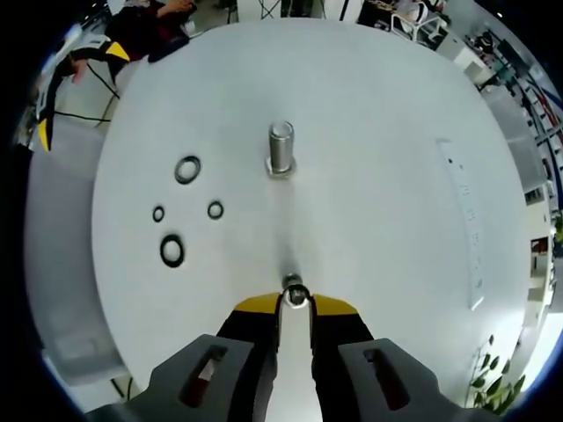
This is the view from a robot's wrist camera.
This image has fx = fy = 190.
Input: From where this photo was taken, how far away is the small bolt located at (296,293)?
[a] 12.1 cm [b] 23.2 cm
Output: a
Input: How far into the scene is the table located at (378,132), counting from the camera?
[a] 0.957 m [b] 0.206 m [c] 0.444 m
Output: b
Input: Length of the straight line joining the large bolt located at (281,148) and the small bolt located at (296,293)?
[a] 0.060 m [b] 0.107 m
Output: b
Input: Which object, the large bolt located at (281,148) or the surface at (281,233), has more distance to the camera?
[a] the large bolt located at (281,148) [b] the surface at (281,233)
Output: b
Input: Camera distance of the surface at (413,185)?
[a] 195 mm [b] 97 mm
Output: a
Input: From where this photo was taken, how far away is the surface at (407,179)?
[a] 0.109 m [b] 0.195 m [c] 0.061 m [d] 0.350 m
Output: b
